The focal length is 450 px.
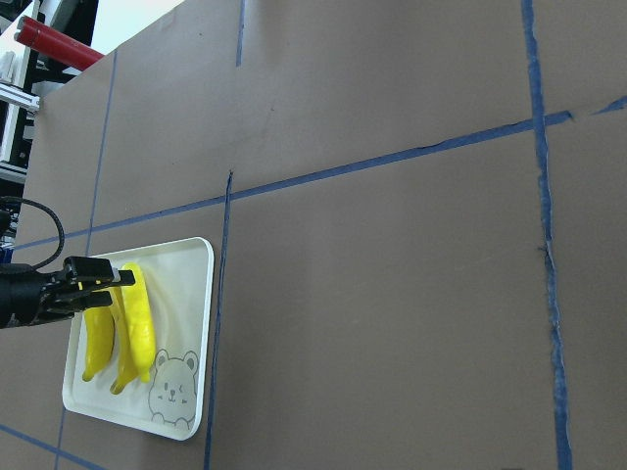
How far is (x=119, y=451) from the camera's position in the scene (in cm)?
67.5

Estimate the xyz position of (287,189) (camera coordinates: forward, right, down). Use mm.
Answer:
(562, -34, -55)

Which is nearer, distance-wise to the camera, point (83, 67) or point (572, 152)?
point (572, 152)

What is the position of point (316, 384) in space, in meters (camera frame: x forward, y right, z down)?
(0.477, 0.002, 0.159)

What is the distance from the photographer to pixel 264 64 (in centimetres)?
64.0

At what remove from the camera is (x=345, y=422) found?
0.447 meters

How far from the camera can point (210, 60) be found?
0.728 m

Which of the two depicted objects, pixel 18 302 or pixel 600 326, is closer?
pixel 600 326

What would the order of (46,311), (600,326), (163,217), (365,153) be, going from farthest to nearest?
(163,217), (46,311), (365,153), (600,326)

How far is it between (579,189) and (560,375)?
0.145 meters

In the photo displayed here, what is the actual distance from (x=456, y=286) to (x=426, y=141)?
5.81 inches

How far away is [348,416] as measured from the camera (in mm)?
446

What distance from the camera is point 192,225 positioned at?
672mm

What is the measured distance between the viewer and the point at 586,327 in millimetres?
336

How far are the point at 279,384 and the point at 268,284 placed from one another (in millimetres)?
116

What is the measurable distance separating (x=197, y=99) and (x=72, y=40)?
61.3 centimetres

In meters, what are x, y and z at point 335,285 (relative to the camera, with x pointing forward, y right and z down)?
(0.487, 0.022, 0.056)

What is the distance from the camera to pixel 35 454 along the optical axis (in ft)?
2.745

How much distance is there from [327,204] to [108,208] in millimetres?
522

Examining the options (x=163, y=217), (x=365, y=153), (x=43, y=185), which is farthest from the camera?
(x=43, y=185)

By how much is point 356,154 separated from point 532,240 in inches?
8.28

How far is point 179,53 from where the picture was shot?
79.3 cm

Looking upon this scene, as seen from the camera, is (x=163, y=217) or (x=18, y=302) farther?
(x=163, y=217)
